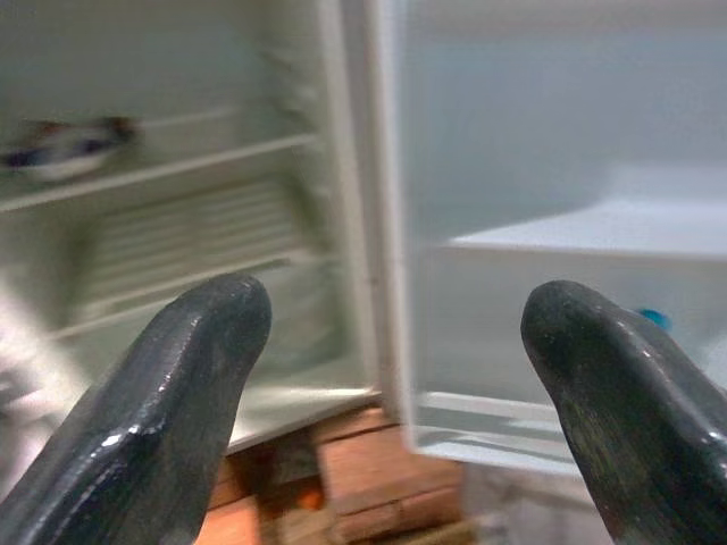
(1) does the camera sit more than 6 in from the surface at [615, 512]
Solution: Nope
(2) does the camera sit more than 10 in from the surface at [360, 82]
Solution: Yep
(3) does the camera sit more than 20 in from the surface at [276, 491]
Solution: Yep
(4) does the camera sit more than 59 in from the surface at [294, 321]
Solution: Nope
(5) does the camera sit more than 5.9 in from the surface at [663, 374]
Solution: Nope
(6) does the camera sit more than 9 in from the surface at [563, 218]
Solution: Yep
